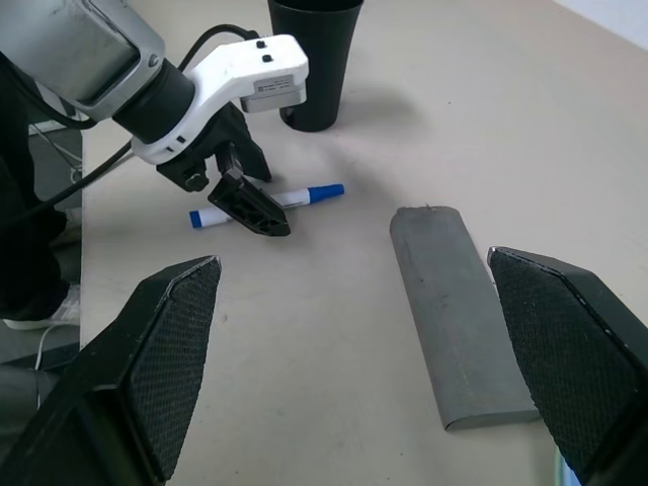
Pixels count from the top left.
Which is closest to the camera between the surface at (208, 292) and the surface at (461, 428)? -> the surface at (208, 292)
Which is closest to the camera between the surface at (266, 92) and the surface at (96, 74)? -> the surface at (96, 74)
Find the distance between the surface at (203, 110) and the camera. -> 24.2 cm
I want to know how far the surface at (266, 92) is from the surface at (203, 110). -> 4.2 cm
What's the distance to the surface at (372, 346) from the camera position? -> 25.3 cm
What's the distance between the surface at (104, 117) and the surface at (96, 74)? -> 2.6 cm
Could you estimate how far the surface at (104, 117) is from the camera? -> 22.1 cm
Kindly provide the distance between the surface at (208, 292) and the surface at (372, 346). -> 17.6 cm
